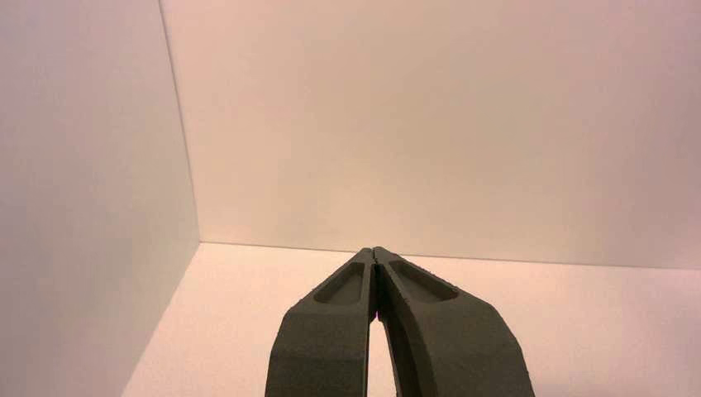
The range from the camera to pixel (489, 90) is 482mm.
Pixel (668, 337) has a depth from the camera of 525mm.
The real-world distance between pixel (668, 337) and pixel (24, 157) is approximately 818mm.
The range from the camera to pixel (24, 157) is 302mm.
